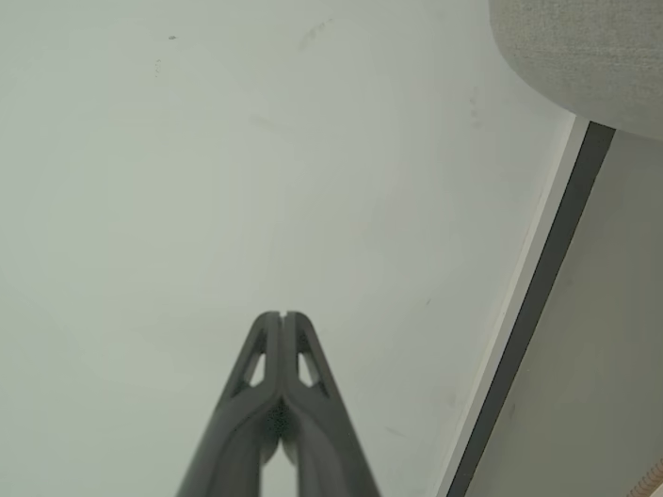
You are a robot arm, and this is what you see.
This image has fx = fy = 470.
[request] Which has the lower depth value, pixel column 58, row 342 or pixel column 362, row 395? Tell me briefly.
[reply] Pixel column 58, row 342.
[request] Which has the lower depth value, pixel column 484, row 303 or pixel column 284, row 53? Tell me briefly.
[reply] Pixel column 284, row 53.
[request] how about pixel column 422, row 72, is it farther than 10 inches from the camera
(Y/N)
[reply] Y
